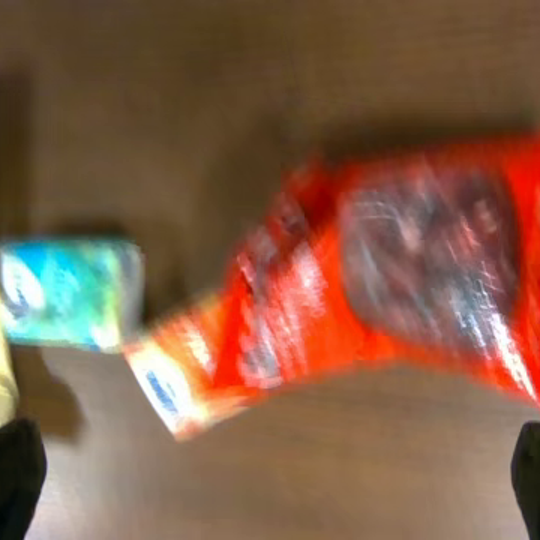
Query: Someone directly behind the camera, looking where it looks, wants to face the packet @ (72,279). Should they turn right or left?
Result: left
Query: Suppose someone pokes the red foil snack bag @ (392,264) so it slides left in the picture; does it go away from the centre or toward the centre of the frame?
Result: toward the centre
